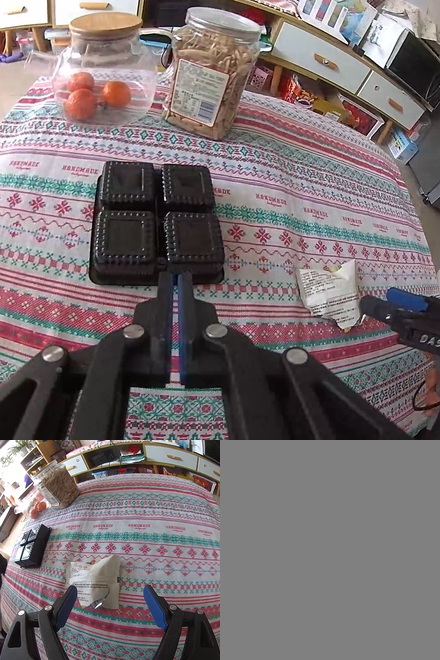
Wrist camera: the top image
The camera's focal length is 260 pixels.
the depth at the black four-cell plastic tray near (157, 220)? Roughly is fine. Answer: 0.21 meters.
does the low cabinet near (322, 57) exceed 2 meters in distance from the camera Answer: Nope.
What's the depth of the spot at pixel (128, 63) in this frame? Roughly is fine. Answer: 0.23 meters.
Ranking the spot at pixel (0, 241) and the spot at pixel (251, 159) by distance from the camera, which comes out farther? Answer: The spot at pixel (251, 159).
